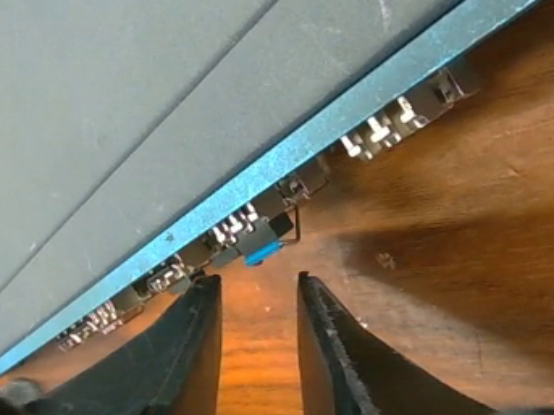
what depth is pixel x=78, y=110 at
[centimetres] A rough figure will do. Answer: Around 13 centimetres.
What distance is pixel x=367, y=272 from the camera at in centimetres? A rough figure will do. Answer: Around 15 centimetres.
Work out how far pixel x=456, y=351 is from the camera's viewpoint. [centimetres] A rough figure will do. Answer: Around 15 centimetres.
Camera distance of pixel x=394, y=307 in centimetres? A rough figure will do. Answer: Around 15 centimetres.
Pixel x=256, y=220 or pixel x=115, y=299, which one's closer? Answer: Pixel x=256, y=220.
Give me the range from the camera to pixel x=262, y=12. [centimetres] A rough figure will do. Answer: Around 9 centimetres.
